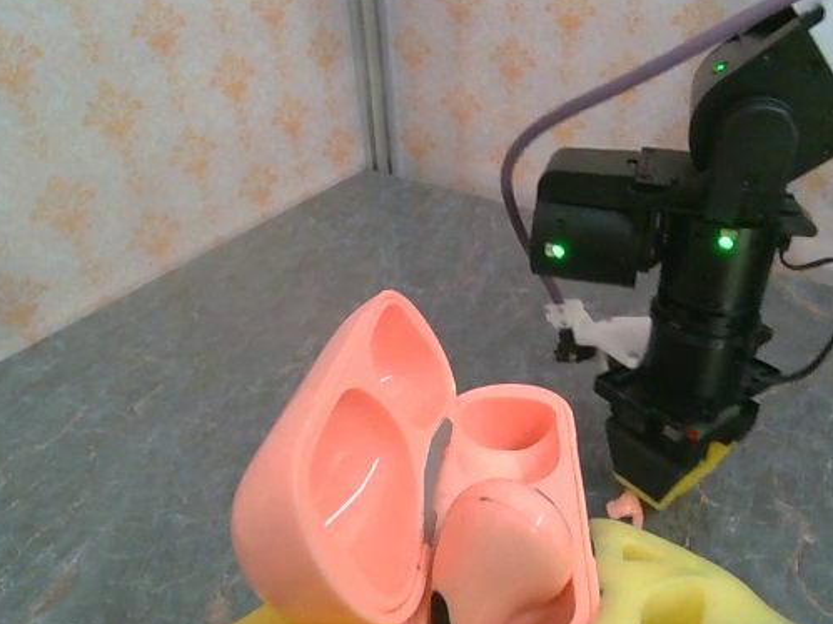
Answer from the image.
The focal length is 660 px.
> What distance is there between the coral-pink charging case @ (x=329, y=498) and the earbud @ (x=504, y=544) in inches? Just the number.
0.7
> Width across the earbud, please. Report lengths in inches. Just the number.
0.7
